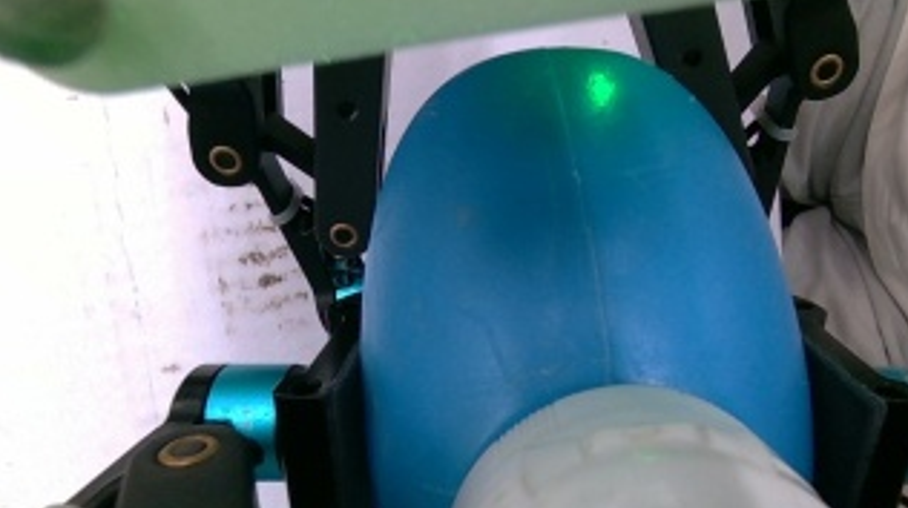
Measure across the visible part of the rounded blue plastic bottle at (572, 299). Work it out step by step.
Physical span ≈ 5.6 cm
Edge pixels: (365, 384), (765, 222)
Span in the image = √((765 − 365)² + (384 − 222)²) = 432 px
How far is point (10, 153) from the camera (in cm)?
27.0
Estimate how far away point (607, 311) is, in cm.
6.9
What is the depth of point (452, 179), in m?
0.075
